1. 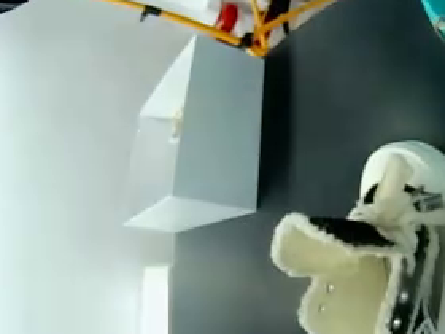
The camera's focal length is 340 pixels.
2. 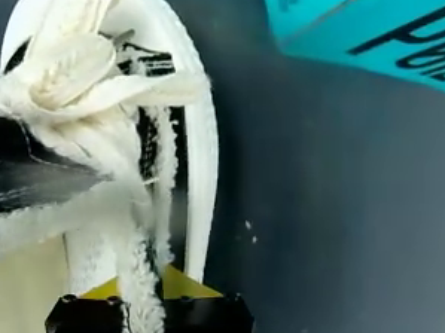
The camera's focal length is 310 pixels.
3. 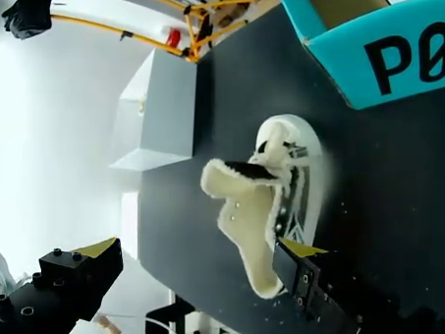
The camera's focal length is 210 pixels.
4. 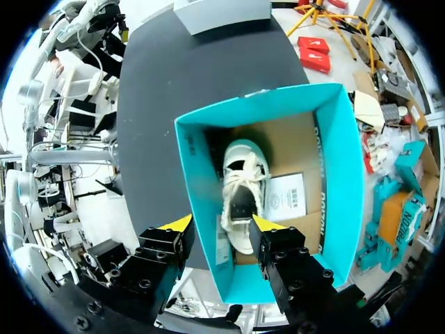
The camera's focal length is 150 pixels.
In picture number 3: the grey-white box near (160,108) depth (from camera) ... 0.478 m
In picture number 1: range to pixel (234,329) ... 0.506 m
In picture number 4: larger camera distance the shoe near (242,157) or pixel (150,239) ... the shoe near (242,157)
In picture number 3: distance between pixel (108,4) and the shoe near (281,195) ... 2.291 m
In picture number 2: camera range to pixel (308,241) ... 0.226 m
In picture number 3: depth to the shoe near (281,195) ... 0.214 m
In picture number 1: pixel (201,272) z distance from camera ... 0.665 m
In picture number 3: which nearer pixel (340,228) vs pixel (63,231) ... pixel (340,228)
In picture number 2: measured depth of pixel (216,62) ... 0.201 m
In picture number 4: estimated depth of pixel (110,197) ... 1.108 m
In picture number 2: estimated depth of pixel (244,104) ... 0.208 m
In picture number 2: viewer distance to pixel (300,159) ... 0.224 m
